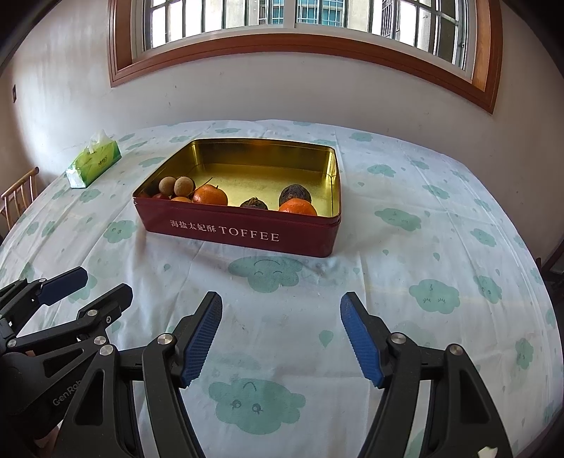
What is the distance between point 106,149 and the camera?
36.0cm

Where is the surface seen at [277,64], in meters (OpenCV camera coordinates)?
(-0.012, -0.544, 0.514)

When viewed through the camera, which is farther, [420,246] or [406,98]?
[406,98]

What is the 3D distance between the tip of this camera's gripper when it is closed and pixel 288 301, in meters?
0.057

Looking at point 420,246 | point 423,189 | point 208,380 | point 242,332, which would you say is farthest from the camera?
point 423,189

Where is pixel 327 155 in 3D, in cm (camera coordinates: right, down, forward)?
(7.1, -12.8, 31.0)

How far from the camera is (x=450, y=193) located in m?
0.337

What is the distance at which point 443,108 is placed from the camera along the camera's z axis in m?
0.476

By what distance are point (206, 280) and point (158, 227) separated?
9.8 centimetres

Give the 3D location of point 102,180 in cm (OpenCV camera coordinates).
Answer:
(-39.1, -12.8, 34.2)

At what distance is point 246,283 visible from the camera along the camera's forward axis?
0.194 metres

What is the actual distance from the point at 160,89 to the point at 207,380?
3.024 ft

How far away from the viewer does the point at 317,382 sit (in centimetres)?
13.5

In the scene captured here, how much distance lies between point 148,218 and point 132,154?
1.178 ft

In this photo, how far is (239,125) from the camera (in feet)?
1.693

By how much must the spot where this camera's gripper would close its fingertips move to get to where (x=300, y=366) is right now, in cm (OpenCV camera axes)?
(1.3, 5.9, 1.5)

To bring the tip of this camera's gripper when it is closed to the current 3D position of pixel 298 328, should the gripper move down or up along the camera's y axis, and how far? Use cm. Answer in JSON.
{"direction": "down", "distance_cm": 3.6}

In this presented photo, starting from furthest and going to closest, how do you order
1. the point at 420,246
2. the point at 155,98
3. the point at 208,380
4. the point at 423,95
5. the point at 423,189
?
1. the point at 155,98
2. the point at 423,95
3. the point at 423,189
4. the point at 420,246
5. the point at 208,380

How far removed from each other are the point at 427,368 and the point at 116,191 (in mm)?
457

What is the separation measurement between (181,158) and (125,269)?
0.193 metres

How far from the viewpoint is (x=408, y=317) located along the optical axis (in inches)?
6.64

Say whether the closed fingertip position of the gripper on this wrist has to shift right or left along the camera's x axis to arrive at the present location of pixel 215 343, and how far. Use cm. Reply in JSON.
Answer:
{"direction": "left", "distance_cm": 5.3}

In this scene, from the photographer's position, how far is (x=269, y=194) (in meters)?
0.294

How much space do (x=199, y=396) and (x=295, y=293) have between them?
0.397 feet

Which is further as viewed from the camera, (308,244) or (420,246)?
(420,246)

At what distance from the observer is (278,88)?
1.870ft

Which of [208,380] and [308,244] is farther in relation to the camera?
[308,244]
